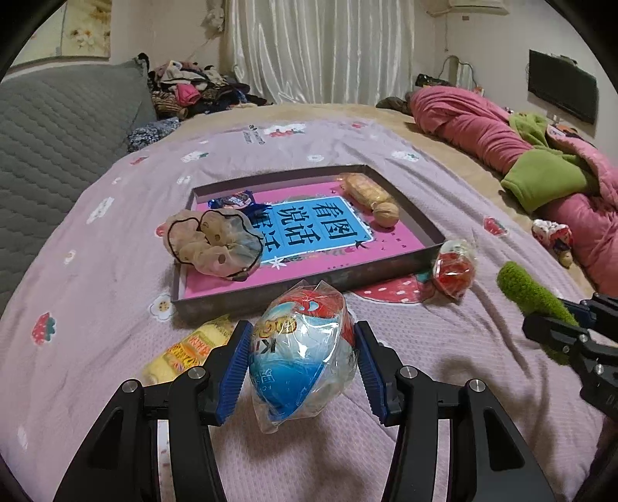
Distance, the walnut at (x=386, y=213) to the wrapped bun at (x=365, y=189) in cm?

~6.2 cm

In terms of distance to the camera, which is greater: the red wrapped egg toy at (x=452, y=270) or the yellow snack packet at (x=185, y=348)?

the red wrapped egg toy

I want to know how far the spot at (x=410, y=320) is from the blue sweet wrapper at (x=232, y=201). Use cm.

~26.7 cm

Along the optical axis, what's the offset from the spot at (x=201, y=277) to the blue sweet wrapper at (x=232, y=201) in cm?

~7.0 cm

